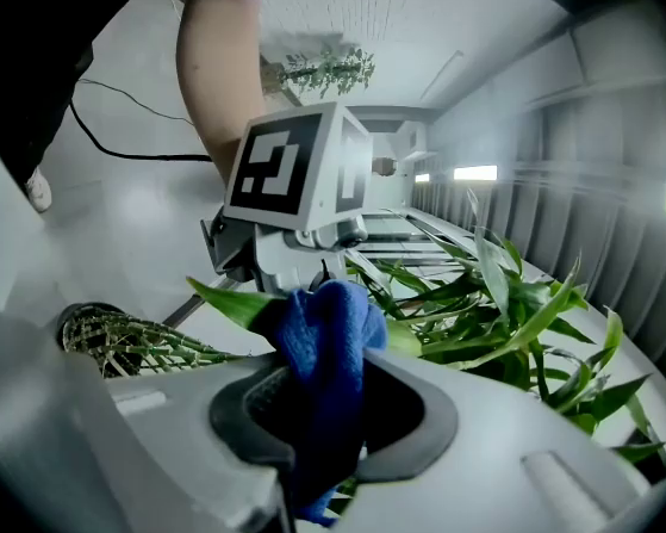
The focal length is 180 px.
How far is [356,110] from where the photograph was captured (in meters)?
3.255

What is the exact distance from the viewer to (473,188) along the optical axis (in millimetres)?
2551

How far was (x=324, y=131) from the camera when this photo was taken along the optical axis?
0.218ft

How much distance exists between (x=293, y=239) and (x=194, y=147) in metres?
1.774

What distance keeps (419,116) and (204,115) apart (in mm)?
4888

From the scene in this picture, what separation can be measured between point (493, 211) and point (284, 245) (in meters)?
3.307

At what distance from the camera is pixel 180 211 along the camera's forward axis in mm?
1109

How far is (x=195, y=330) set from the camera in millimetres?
967

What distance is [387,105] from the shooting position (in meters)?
3.033

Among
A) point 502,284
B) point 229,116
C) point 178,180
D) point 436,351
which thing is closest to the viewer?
point 229,116

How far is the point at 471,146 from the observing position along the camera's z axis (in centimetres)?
226.6

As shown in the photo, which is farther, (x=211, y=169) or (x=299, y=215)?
(x=211, y=169)

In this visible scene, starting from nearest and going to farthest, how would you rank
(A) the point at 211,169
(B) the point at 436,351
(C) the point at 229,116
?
(C) the point at 229,116 → (B) the point at 436,351 → (A) the point at 211,169

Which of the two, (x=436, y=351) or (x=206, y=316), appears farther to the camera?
(x=206, y=316)

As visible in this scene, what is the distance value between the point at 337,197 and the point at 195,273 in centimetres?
179.5

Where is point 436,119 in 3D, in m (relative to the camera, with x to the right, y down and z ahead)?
(2.496, -3.539, 3.192)

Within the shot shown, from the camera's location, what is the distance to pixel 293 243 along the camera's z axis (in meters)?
0.102

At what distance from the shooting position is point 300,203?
7.3 centimetres

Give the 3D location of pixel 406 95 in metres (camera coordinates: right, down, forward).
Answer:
(1.425, -3.325, 2.510)

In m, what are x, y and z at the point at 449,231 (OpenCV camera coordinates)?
(2.019, -0.586, 2.734)

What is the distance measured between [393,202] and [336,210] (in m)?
5.898

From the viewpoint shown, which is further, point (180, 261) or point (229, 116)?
point (180, 261)

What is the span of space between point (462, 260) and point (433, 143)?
5.084 meters
